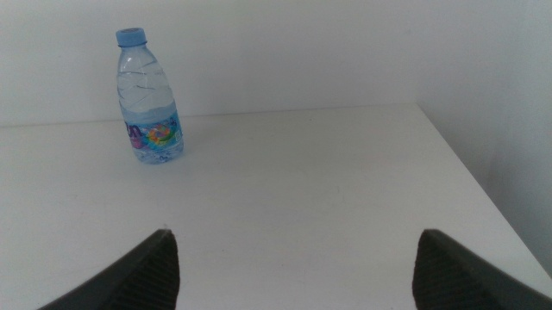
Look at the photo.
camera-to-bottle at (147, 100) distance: 47.6 cm
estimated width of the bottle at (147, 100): 6.5 cm
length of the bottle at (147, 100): 16.9 cm
